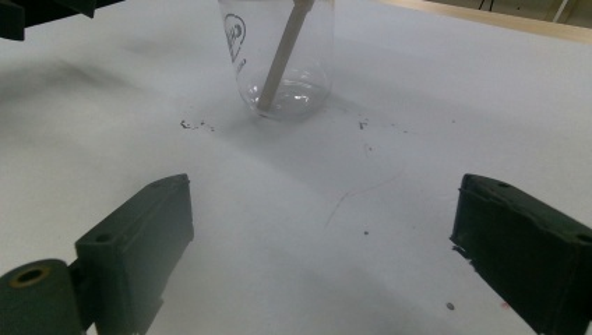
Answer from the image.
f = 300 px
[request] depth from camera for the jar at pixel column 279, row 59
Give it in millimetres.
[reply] 189 millimeters
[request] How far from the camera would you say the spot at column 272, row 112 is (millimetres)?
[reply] 218 millimeters
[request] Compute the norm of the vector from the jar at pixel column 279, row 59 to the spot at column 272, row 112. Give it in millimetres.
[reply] 41 millimeters
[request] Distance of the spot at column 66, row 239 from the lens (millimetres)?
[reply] 160 millimeters
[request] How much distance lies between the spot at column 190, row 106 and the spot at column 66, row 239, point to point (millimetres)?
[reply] 126 millimeters
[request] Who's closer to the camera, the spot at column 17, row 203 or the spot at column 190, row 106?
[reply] the spot at column 17, row 203
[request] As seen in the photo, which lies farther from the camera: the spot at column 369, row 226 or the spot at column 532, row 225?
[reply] the spot at column 369, row 226
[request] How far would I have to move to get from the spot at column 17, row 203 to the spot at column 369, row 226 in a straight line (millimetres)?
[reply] 207 millimeters
